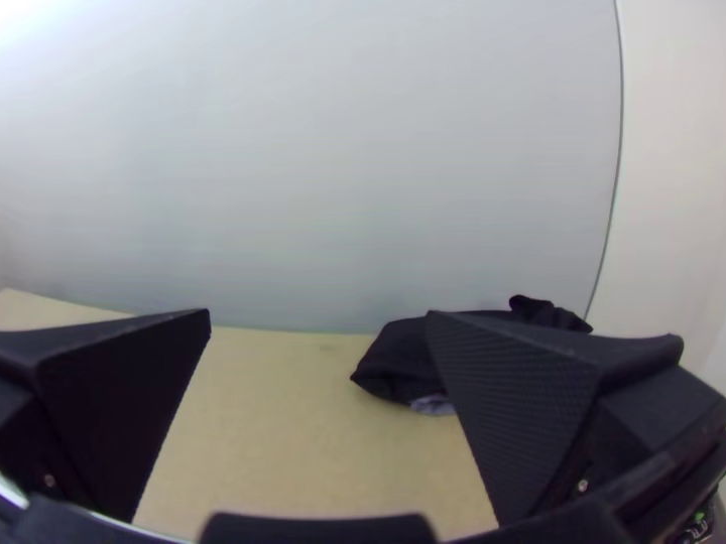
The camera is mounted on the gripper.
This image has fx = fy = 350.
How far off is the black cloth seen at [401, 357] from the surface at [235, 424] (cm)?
The distance is about 23.0 cm.
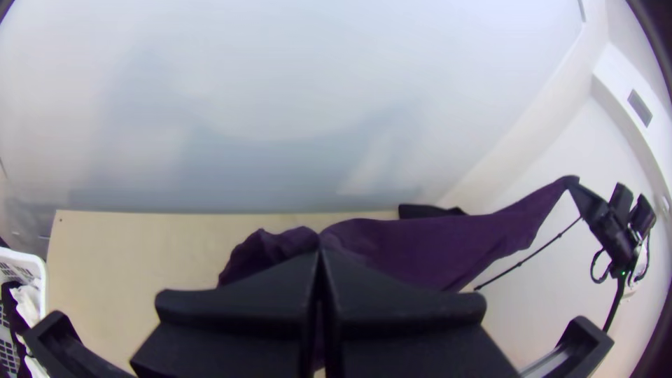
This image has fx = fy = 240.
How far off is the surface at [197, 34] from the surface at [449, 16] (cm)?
The distance is about 52.1 cm.
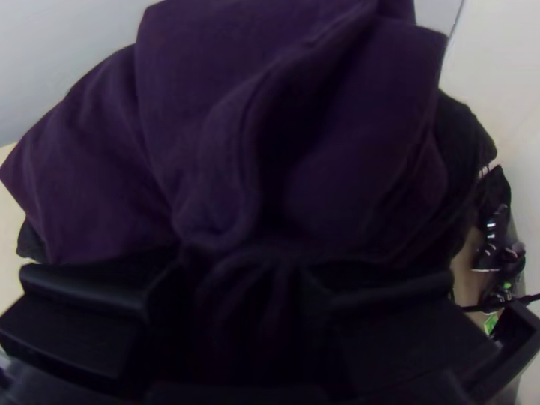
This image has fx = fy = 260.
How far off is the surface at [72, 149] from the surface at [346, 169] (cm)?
The distance is about 12.2 cm.
